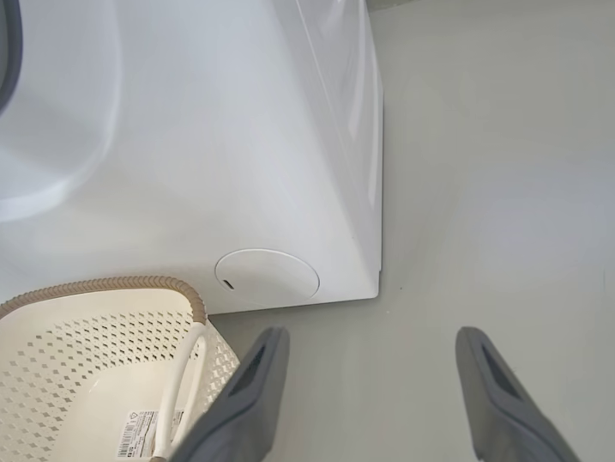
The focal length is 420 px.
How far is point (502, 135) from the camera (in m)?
0.599
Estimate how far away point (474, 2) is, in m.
0.826
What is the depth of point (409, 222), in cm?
54.9
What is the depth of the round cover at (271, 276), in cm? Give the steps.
Actual size ≈ 11.0 cm
Edge pixels: (218, 282), (316, 272)
Size in pixels = √((316 − 218)² + (282 − 272)²) = 99 px
Depth = focal length × actual size / size in pixels = 420 × 11.0 / 99 = 46.7 cm
